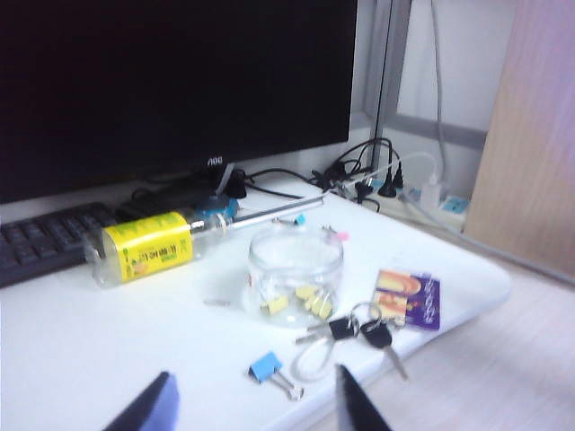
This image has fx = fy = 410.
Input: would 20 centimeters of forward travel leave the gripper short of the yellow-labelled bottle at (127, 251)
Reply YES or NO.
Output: YES
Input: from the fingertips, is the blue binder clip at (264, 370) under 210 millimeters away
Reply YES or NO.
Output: NO
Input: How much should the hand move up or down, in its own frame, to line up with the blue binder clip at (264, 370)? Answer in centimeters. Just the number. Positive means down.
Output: 20
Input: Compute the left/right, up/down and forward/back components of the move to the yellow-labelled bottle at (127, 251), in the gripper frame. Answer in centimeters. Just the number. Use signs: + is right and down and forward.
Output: (-18, 17, 30)
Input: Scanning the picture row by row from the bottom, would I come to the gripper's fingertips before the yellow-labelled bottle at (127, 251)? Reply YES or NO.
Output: YES
